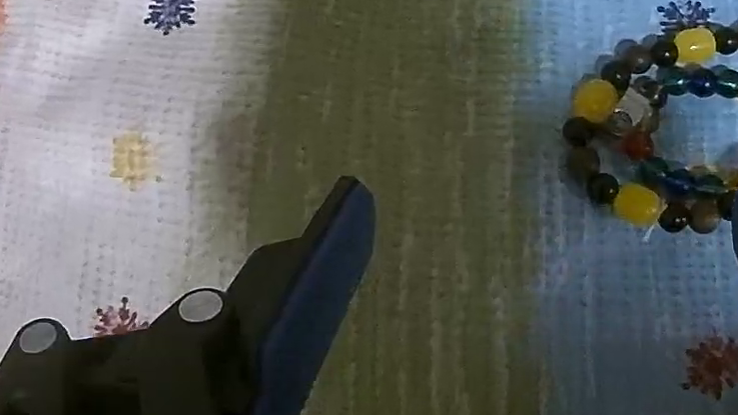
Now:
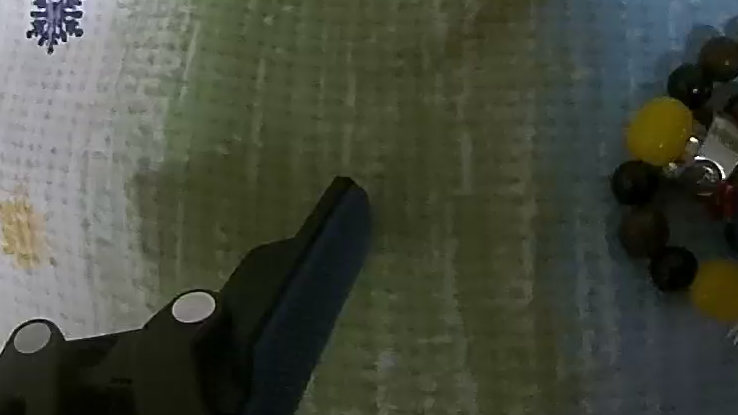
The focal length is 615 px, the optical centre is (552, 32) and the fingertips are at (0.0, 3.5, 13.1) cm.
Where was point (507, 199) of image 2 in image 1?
[496, 137]
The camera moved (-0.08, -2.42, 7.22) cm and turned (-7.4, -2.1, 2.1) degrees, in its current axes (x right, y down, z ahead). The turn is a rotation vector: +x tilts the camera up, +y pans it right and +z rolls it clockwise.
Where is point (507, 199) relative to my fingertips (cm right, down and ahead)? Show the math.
Match in image 1: (496, 137)
Lens distortion: small
Corrected for the turn = (496, 137) rotated by (7.4, 2.1, -2.1) degrees = (522, 58)
Shift in y = 58 - 199 = -141 px
Pixels from centre = 58 - 32 = 26 px
Depth = (focal length × move down - pixels from centre × move ahead) / shift = (615 × (-2.42) - 26 × 7.22) / (-141) = (-1488.3 - 187.72) / (-141) = -1676.02 / (-141) = 11.9 cm
Right of the camera = (x - centre x) × depth / focal length = (507 - 552) × 11.9 / 615 = -0.9 cm
Down from the camera = (y - centre y) × depth / focal length = (199 - 32) × 11.9 / 615 = 3.2 cm
Offset = (right, down, depth) - fingertips = (-0.9, 3.2, 11.9) - (0.0, 3.5, 13.1) = (-0.9, -0.3, -1.2) cm
Is that point where the fingertips would close? yes
